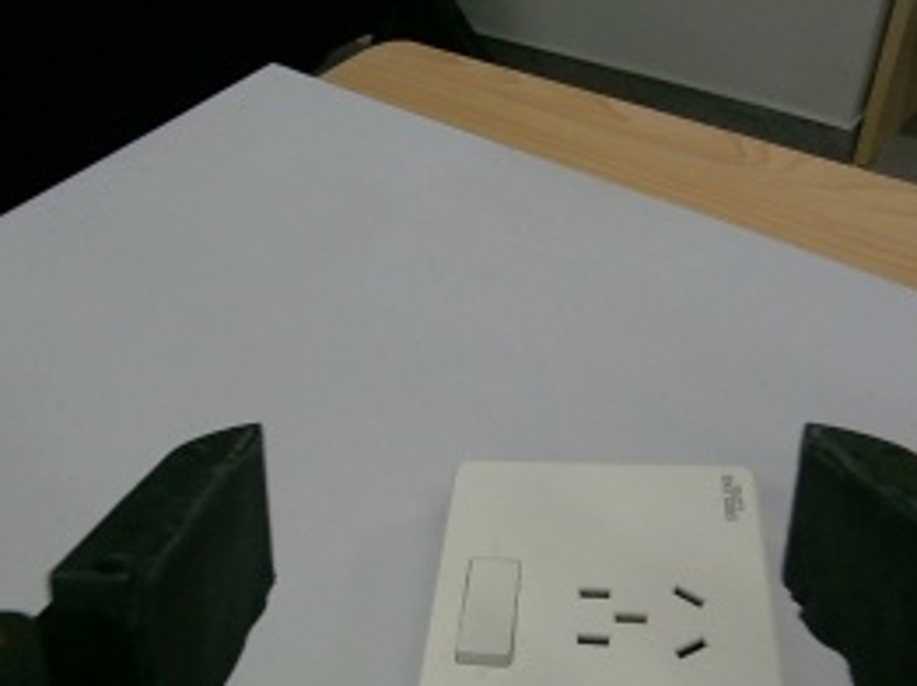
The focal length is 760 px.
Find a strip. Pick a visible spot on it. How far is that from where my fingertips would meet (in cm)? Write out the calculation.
Where the fingertips would meet: at (520, 463), depth ≈ 11.2 cm
Strip: at (603, 673), depth ≈ 18.0 cm
Ahead = object depth - fingertip depth = 18.0 - 11.2 = 6.8 cm
Right of the fingertips ≈ 2.5 cm
Down from the fingertips ≈ 5.4 cm
Straight-line distance = √(ahead² + right² + down²) = √(6.8² + 2.5² + 5.4²) = 9.0 cm
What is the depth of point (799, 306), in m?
0.28
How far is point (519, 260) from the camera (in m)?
0.33
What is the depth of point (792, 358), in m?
0.27
